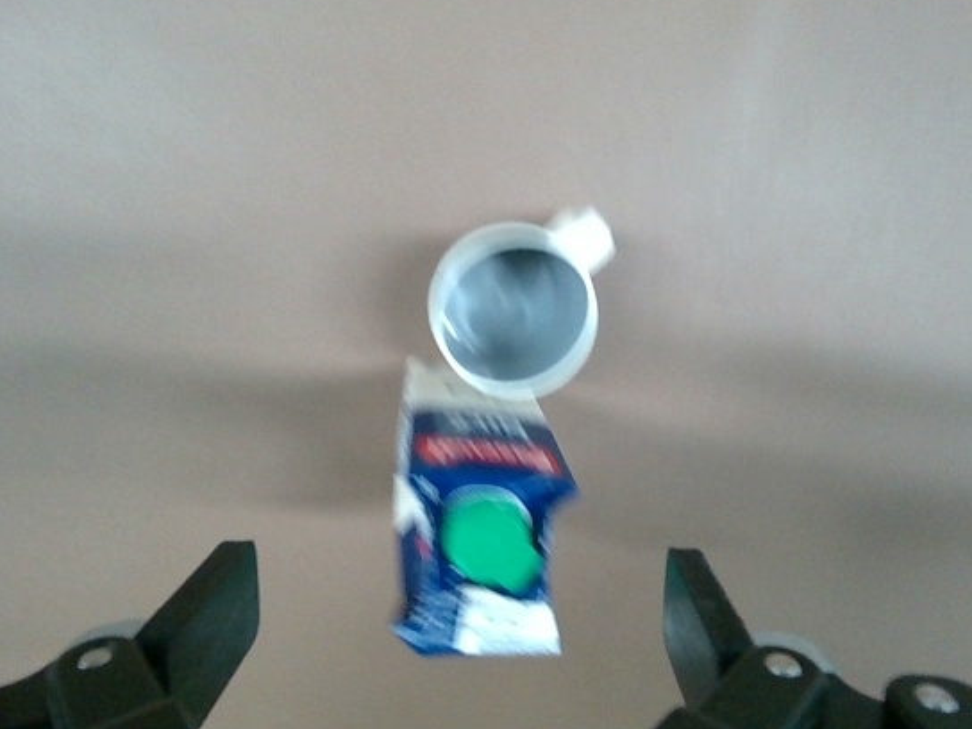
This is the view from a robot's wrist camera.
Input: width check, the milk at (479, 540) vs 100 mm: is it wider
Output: no
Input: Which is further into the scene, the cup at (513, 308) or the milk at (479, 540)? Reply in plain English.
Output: The cup, by depth.
